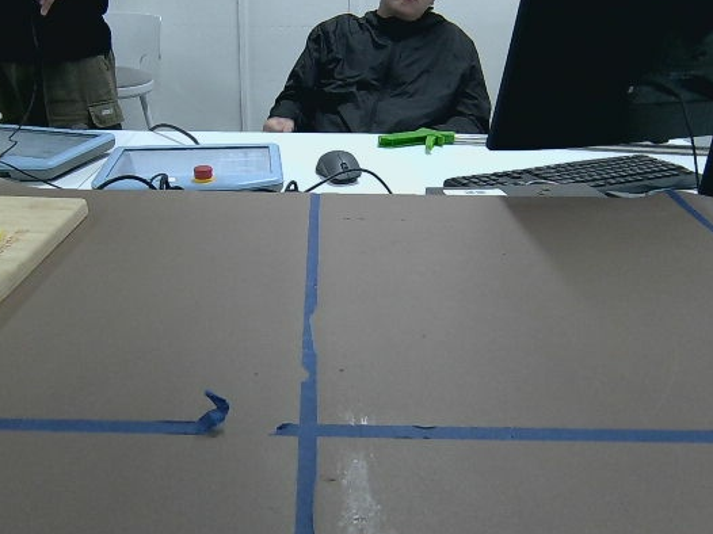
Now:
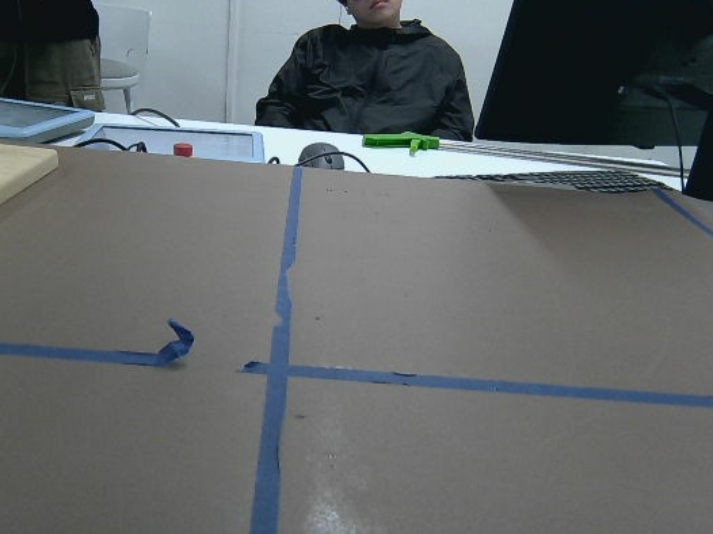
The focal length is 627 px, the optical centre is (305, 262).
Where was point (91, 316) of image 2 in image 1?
[134, 383]
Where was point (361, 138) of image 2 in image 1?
[376, 139]
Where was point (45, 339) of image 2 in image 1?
[95, 412]
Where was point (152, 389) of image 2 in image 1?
[195, 459]
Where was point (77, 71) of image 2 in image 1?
[94, 87]
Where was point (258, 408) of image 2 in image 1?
[291, 473]
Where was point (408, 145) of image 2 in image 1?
[424, 142]
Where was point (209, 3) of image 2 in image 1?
[217, 2]
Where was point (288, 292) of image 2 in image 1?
[312, 342]
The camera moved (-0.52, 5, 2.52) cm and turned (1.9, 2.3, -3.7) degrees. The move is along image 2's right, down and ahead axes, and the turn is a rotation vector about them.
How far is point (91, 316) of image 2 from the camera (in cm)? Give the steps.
In image 1: (134, 383)
Lens distortion: small
With the camera's turn undone = (134, 383) rotated by (-1.9, -2.3, 3.7) degrees = (97, 394)
Shift in y = 394 - 316 = 78 px
Pixels from centre = 394 - 262 = 132 px
Depth = (focal length * move down - pixels from centre * move ahead) / shift = (627 * 5 - 132 * 2.52) / 78 = (3135 - 332.64) / 78 = 2802.36 / 78 = 35.9 cm
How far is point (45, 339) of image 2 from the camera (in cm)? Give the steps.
In image 1: (95, 412)
Lens distortion: small
With the camera's turn undone = (95, 412) rotated by (-1.9, -2.3, 3.7) degrees = (55, 421)
Shift in y = 421 - 339 = 82 px
Pixels from centre = 421 - 262 = 159 px
Depth = (focal length * move down - pixels from centre * move ahead) / shift = (627 * 5 - 159 * 2.52) / 82 = (3135 - 400.68) / 82 = 2734.32 / 82 = 33.3 cm
